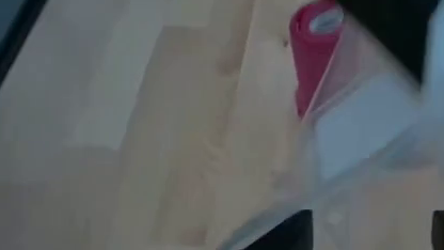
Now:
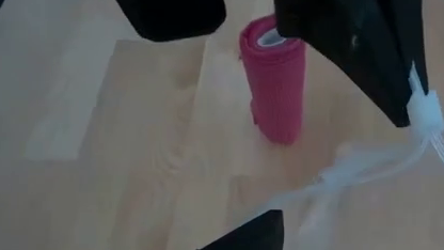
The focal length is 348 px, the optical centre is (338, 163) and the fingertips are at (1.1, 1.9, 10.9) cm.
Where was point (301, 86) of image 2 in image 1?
[351, 74]
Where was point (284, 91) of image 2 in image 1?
[333, 80]
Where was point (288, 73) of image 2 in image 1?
[338, 59]
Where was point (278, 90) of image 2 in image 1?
[325, 78]
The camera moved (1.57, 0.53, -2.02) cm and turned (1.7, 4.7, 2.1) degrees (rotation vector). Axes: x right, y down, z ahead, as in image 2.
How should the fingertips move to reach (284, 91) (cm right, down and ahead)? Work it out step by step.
In image 1: (333, 80)
Lens distortion: small
Corrected for the turn = (333, 80) rotated by (-1.7, -4.7, -2.1) degrees = (302, 91)
Disparity in x = 302 − 284 = 18 px
Pixels from centre = 302 − 338 = -36 px
Depth = (focal length × move right − pixels from centre × move ahead) ÷ disparity = (348 × 1.57 − (-36) × (-2.02)) ÷ 18 = (546.36 − 72.72) ÷ 18 = 473.64 ÷ 18 = 26.3 cm
Right of the camera = (x − centre x) × depth ÷ focal length = (284 − 338) × 26.3 ÷ 348 = -4.1 cm
Down from the camera = (y − centre y) × depth ÷ focal length = (91 − 163) × 26.3 ÷ 348 = -5.4 cm
Offset = (right, down, depth) − fingertips = (-4.1, -5.4, 26.3) − (1.1, 1.9, 10.9) = (-5.2, -7.3, 15.4) cm
Would the fingertips close on that exact spot? no
